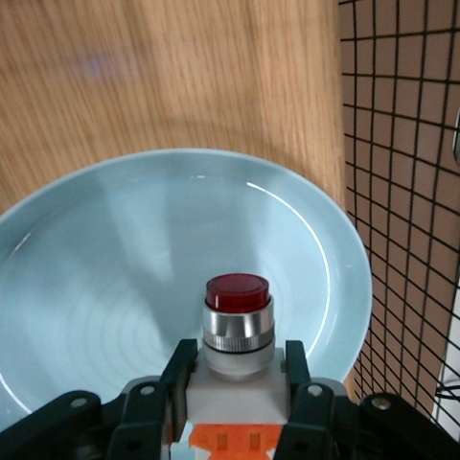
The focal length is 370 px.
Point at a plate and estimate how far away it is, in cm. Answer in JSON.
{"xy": [80, 289], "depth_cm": 15.3}
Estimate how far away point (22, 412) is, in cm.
16.2
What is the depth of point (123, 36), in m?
0.12
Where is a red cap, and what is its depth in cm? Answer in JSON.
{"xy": [234, 292], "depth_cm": 12.7}
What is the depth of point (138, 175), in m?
0.14
